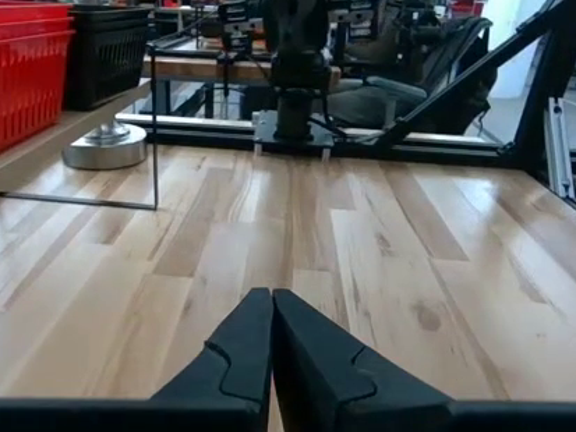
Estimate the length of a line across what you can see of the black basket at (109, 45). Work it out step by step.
Physical size ≈ 6.7 cm
Opposite edges: (104, 102), (110, 8)
Apparent size = √((110 − 104)² + (102 − 8)²) = 94 px
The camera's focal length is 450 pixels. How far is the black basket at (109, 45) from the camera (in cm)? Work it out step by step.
Depth = focal length × physical size / apparent size = 450 × 6.7 / 94 = 32.1 cm
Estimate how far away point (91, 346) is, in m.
0.326
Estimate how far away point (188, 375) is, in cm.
6.4
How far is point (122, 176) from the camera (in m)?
0.621
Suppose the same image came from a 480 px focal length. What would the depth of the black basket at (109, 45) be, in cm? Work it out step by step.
Depth = focal length × physical size / apparent size = 480 × 6.7 / 94 = 34.2 cm
